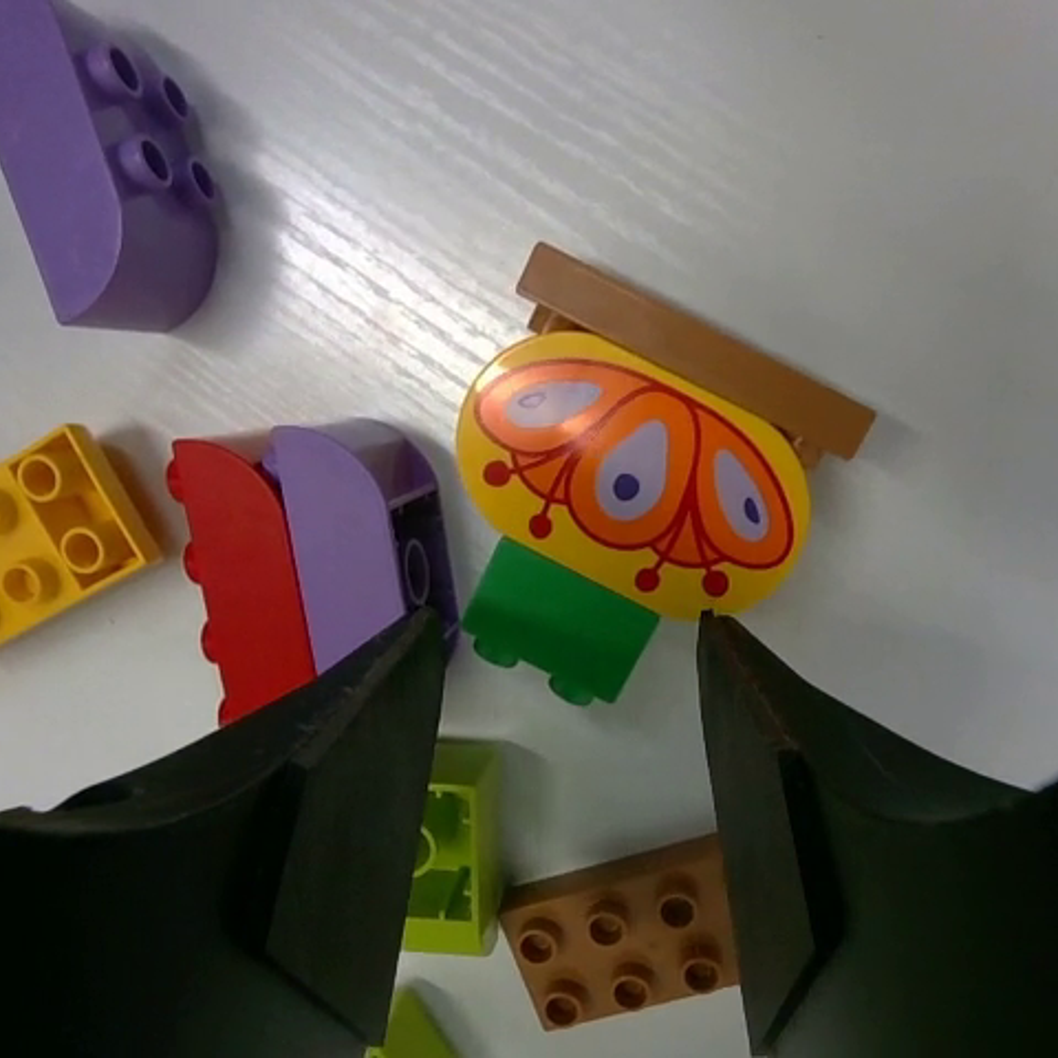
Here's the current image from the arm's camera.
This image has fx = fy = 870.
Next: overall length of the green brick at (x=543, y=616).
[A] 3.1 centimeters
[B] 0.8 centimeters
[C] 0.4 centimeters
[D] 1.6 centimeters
[A]
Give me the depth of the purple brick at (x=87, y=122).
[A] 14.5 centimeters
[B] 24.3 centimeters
[A]
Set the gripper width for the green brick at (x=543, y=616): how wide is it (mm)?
18 millimeters
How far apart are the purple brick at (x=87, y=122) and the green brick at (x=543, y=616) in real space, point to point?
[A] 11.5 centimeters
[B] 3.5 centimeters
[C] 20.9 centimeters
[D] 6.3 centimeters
[A]
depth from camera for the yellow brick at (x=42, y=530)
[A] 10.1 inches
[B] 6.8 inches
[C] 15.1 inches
[B]
